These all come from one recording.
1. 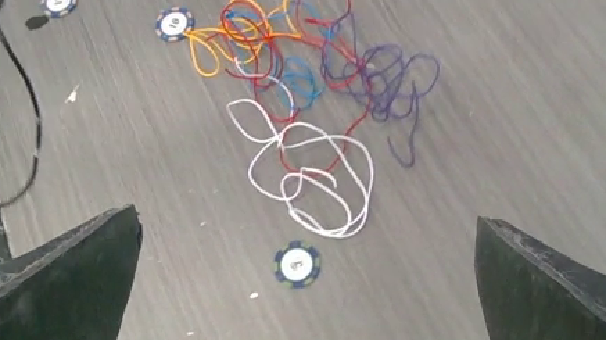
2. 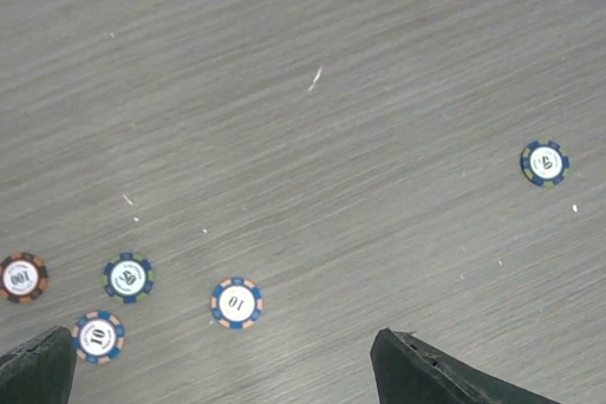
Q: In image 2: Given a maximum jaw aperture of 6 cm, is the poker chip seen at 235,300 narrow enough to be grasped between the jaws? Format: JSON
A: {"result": true}
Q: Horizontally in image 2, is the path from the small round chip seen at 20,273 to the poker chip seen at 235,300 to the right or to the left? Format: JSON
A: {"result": "right"}
